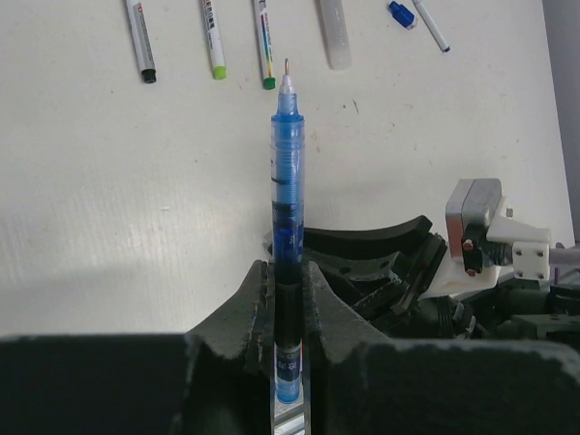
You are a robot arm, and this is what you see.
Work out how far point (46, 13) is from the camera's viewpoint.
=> 25.2 cm
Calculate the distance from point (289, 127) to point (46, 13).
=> 24.8 cm
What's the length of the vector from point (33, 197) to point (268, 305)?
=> 21.5 cm
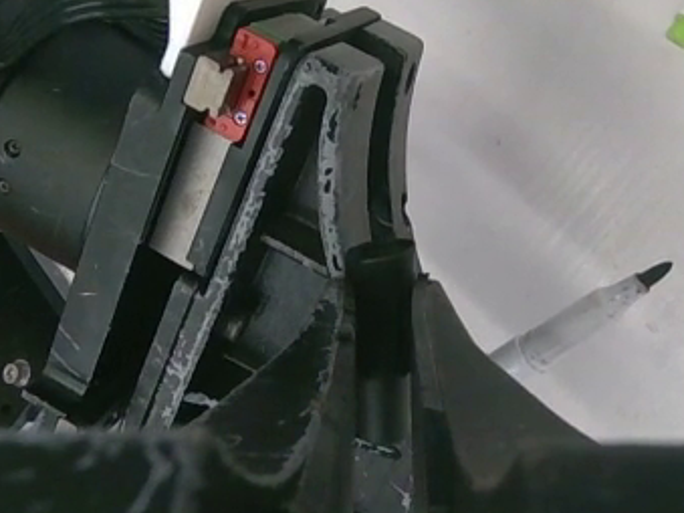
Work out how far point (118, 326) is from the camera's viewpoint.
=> 15.9 cm
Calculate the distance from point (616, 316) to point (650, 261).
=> 2.2 cm
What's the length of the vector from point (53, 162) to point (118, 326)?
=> 3.5 cm
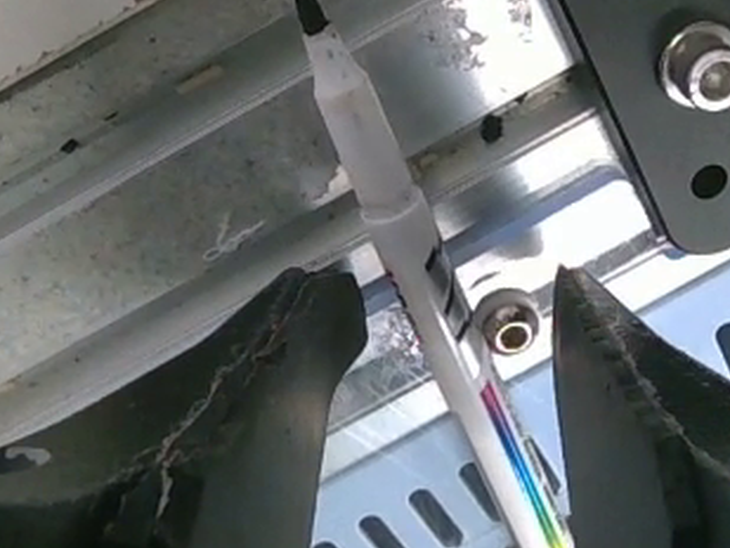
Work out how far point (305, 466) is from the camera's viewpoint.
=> 12.4 cm
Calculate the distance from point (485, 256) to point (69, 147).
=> 6.8 cm
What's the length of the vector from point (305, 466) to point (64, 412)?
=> 5.7 cm
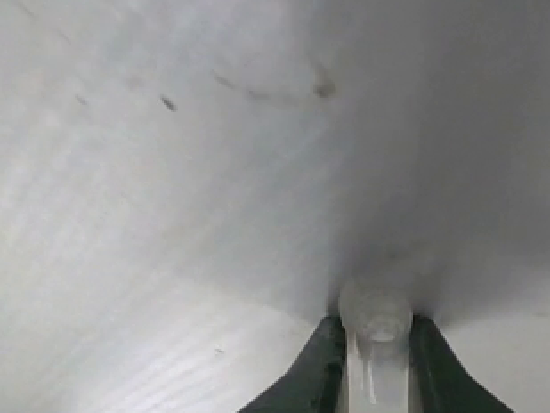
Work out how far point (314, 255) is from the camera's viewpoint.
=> 12.5 cm
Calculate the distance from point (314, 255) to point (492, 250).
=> 3.2 cm
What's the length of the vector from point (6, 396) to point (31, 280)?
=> 9.8 cm
